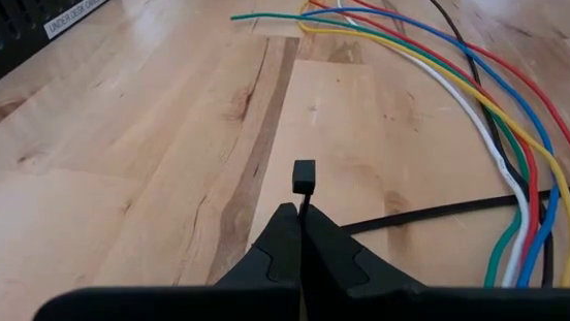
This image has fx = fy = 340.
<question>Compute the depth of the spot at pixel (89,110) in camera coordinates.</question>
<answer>16 centimetres</answer>
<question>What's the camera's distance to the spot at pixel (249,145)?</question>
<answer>15 centimetres</answer>
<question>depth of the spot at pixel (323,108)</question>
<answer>17 centimetres</answer>
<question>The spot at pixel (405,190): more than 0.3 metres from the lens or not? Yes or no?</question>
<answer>no</answer>
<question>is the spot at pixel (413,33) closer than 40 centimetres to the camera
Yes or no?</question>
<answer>yes</answer>
